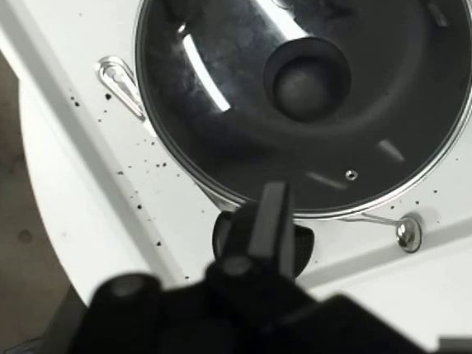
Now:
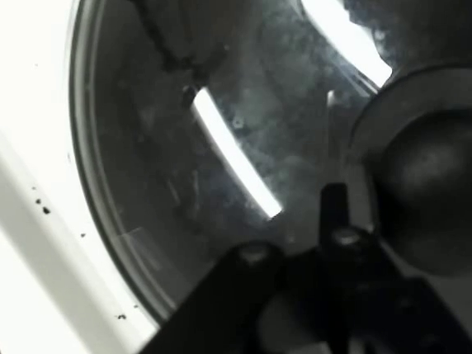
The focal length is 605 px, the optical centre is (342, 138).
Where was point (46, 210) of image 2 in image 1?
[77, 104]
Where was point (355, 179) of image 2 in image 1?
[265, 84]
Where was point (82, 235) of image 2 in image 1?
[99, 120]
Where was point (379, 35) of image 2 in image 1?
[290, 16]
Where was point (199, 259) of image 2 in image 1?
[187, 131]
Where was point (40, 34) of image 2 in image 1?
out of view
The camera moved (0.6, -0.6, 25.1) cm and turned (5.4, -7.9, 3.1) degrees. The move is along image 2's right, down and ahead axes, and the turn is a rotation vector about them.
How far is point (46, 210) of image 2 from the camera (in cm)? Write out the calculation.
Match in image 1: (77, 104)
Lens distortion: small
With the camera's turn undone = (77, 104) rotated by (-5.4, 7.9, -3.1) degrees = (171, 173)
Parallax in x = 171 − 46 = 125 px
Pixels from centre = 171 − 342 = -171 px
Depth = (focal length × move right − pixels from centre × move ahead) ÷ parallax = (605 × 0.6 − (-171) × 25.1) ÷ 125 = (363 − (-4292.1)) ÷ 125 = 4655.1 ÷ 125 = 37.2 cm
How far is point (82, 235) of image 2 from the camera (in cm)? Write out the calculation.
Match in image 1: (99, 120)
Lens distortion: small
With the camera's turn undone = (99, 120) rotated by (-5.4, 7.9, -3.1) degrees = (192, 187)
Parallax in x = 192 − 82 = 110 px
Pixels from centre = 192 − 342 = -150 px
Depth = (focal length × move right − pixels from centre × move ahead) ÷ parallax = (605 × 0.6 − (-150) × 25.1) ÷ 110 = (363 − (-3765)) ÷ 110 = 4128 ÷ 110 = 37.5 cm
